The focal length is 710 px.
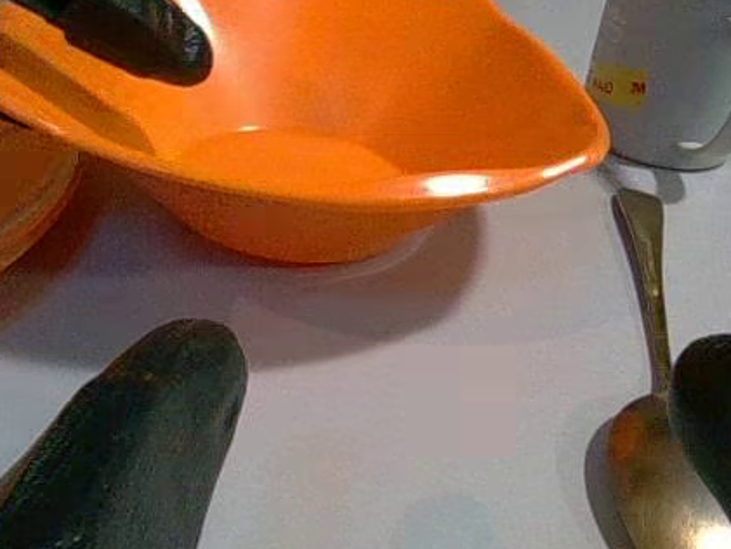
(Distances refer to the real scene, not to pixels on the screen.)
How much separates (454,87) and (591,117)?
72mm

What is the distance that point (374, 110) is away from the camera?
286mm

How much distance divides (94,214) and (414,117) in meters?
0.122

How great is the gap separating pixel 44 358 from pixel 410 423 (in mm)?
94

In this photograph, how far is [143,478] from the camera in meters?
0.069

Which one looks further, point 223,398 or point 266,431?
point 266,431

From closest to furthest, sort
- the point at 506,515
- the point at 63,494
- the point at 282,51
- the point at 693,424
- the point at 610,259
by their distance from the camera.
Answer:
the point at 63,494, the point at 693,424, the point at 506,515, the point at 610,259, the point at 282,51

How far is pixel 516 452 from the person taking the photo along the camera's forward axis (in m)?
0.166

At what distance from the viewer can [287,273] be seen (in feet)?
0.725

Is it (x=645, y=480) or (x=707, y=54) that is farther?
(x=707, y=54)

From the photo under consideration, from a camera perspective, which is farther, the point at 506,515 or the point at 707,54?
the point at 707,54

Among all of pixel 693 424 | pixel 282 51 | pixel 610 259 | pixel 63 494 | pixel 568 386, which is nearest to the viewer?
pixel 63 494

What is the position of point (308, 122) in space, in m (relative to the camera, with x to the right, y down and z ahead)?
(-0.023, -0.062, 0.293)

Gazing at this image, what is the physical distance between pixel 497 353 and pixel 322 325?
50 mm

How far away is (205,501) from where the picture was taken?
3.57 inches

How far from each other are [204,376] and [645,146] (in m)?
0.266

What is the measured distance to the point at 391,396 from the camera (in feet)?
0.588

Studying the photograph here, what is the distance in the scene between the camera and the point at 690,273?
23.5 cm

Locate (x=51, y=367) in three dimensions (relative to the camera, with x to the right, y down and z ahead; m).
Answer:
(-0.078, 0.023, 0.180)

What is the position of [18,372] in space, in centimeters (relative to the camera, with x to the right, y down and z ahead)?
(-8.6, 2.4, 17.8)

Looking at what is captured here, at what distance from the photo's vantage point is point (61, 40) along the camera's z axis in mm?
219

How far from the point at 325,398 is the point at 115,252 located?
0.089 metres

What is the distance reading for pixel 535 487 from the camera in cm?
15.7
